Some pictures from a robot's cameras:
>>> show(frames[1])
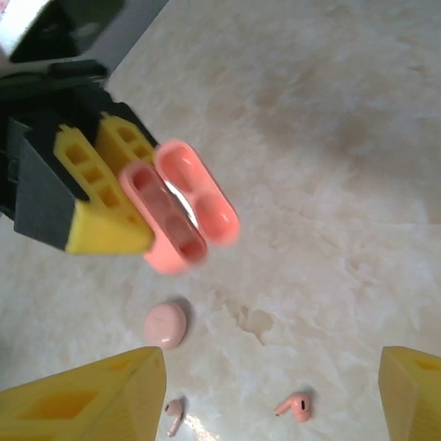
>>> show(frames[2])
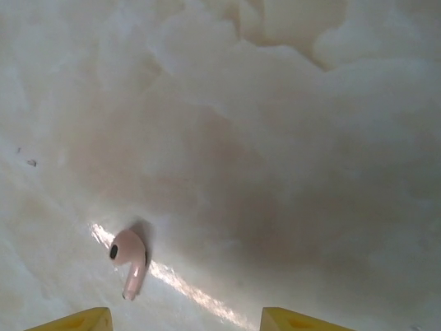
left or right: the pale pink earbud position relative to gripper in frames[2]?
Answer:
left
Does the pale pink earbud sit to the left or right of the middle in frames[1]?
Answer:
right
